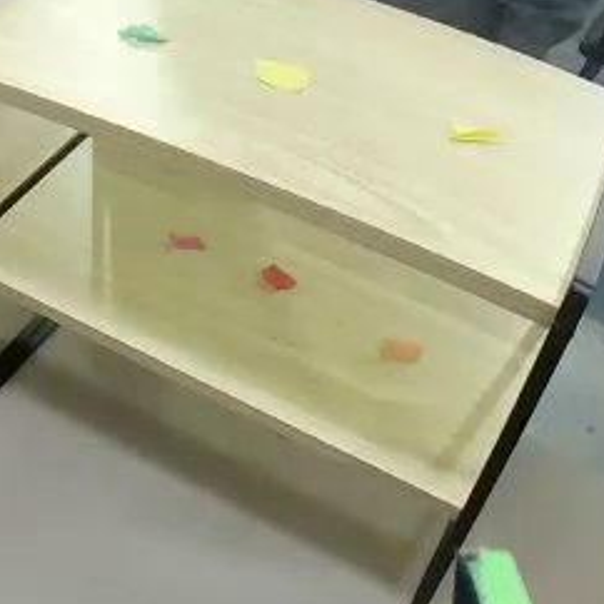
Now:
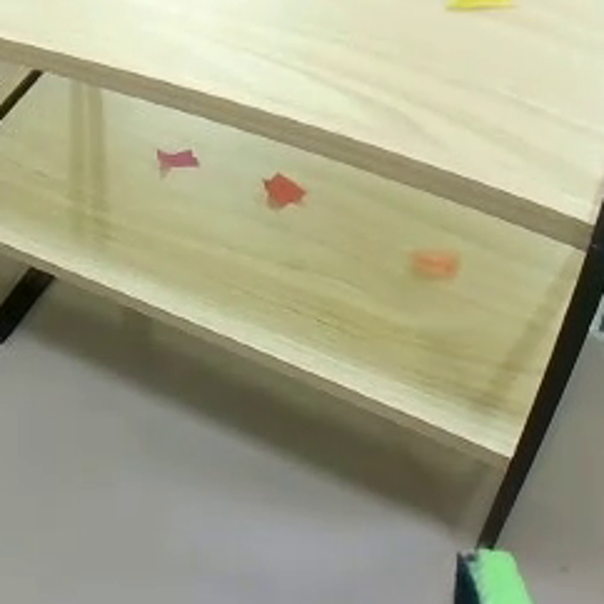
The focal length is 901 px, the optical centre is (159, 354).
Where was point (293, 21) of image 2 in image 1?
[332, 135]
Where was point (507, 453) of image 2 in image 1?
[458, 504]
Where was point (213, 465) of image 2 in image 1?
[184, 517]
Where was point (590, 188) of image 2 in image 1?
[556, 280]
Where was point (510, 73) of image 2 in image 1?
[498, 193]
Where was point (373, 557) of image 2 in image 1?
out of view
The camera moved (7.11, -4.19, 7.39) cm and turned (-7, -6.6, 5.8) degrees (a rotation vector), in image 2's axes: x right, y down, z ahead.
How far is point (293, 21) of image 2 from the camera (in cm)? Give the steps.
Match in image 1: (332, 135)
Lens distortion: too large to triangulate
Depth ≈ 34.6 cm
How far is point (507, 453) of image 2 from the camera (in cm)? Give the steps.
Match in image 1: (458, 504)
Lens distortion: too large to triangulate
Depth ≈ 42.2 cm
